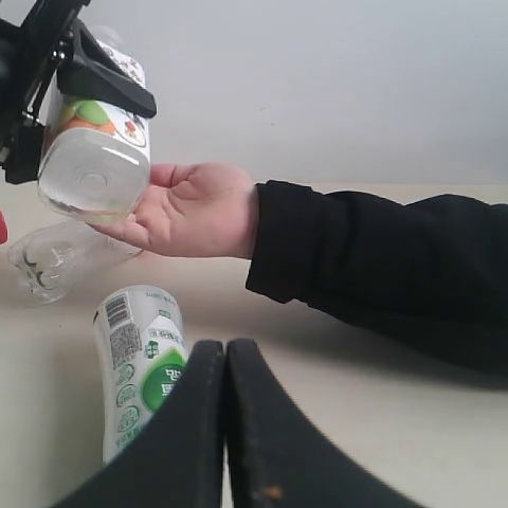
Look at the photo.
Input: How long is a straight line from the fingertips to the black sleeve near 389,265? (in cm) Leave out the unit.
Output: 24
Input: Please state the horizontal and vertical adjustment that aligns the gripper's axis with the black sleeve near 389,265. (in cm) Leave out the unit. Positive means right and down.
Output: [11, 6]
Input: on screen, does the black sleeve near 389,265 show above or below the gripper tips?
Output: above
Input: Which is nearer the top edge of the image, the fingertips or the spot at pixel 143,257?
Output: the spot at pixel 143,257
